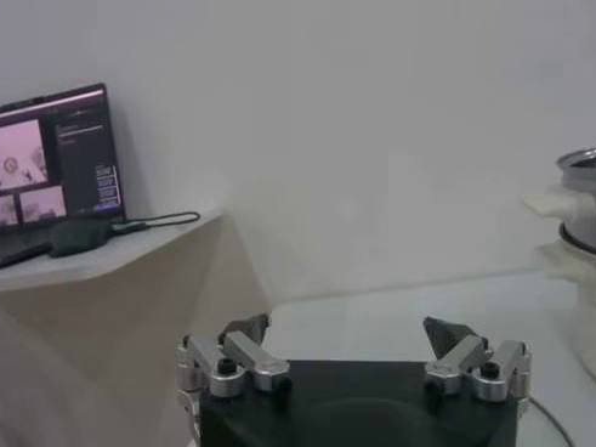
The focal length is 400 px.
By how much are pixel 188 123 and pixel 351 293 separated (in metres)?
0.436

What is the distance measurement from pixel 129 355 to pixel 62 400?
0.227 meters

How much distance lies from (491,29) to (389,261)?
41.6cm

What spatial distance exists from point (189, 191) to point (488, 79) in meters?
0.565

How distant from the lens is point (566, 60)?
58.7 centimetres

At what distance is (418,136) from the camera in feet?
2.174

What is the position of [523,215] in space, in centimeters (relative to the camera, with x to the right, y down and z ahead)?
(38.2, -1.3, 64.3)

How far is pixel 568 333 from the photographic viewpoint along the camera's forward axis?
1.501 ft

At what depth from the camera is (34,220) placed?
2.693 feet

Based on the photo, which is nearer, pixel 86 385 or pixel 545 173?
pixel 545 173

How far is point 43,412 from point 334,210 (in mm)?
851

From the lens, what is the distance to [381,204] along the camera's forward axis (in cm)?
69.9

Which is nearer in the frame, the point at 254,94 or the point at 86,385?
the point at 254,94

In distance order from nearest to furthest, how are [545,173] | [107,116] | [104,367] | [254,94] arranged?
[545,173] < [254,94] < [107,116] < [104,367]

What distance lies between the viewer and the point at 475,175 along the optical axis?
25.63 inches

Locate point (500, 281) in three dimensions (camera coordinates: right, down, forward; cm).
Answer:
(33.7, 9.6, 63.5)

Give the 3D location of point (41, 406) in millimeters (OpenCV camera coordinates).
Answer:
(-596, 427, 977)

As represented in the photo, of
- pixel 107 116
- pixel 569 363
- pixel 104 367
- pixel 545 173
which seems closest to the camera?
pixel 569 363

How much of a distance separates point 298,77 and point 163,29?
263mm

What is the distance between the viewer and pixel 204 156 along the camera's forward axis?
30.05 inches

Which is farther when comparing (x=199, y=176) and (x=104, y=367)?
(x=104, y=367)

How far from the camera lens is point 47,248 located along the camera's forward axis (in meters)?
0.596

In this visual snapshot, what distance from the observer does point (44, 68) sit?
0.809 metres
